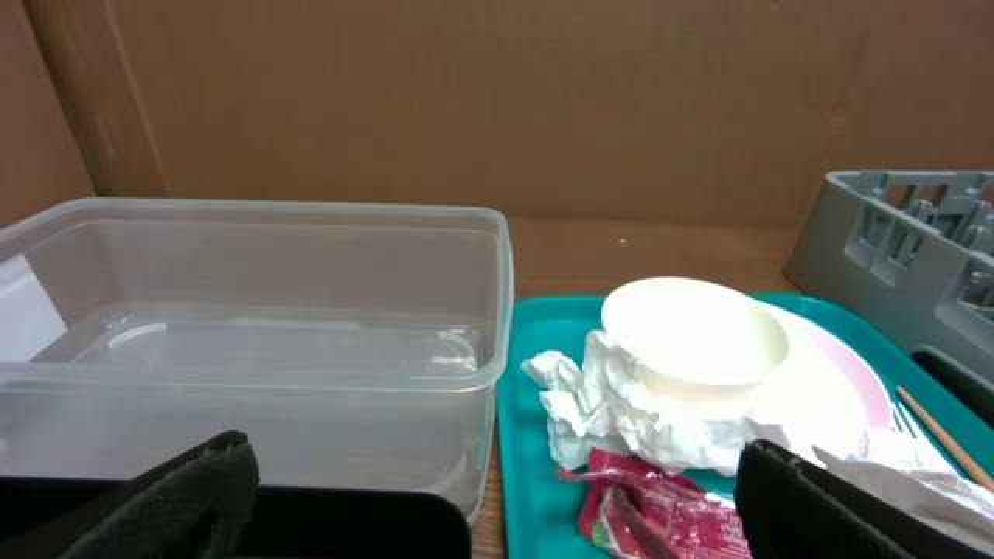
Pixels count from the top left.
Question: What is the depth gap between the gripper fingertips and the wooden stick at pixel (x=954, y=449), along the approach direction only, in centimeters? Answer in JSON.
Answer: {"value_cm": 15.8}

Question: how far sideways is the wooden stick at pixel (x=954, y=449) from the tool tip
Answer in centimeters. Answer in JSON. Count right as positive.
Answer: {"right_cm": 27.8}

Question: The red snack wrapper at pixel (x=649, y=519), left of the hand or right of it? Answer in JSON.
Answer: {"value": "right"}

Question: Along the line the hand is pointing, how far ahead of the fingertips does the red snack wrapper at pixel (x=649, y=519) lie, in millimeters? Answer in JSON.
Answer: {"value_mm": 96}

